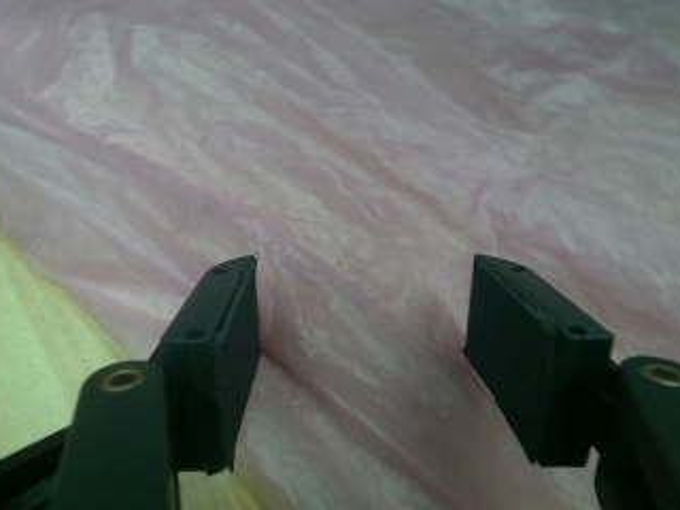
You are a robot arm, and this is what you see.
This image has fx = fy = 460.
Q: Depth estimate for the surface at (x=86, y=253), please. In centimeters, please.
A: 11.9
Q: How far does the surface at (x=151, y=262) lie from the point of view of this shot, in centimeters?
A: 11.9
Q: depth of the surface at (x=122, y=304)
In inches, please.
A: 4.4
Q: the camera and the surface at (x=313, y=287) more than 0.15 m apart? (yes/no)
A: no
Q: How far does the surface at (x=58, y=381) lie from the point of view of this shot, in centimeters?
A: 10.3
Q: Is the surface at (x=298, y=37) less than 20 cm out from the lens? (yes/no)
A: yes
